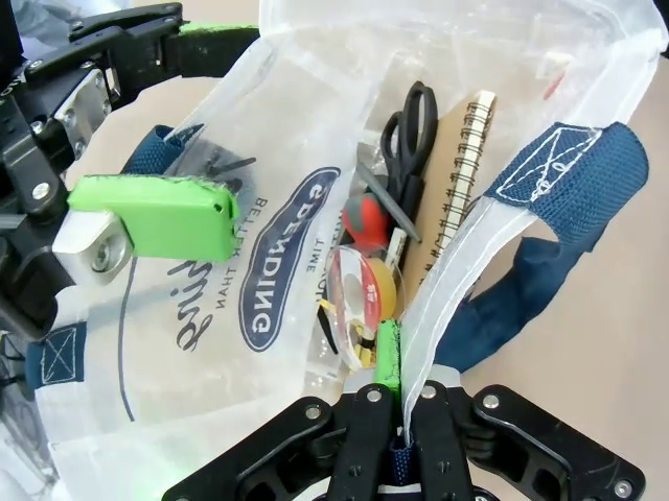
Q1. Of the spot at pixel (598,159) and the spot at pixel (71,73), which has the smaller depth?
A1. the spot at pixel (598,159)

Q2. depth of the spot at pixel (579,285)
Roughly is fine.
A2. ~288 millimeters

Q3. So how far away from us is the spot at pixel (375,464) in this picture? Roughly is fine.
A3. ~76 millimeters

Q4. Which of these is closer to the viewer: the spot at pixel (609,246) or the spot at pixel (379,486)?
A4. the spot at pixel (379,486)

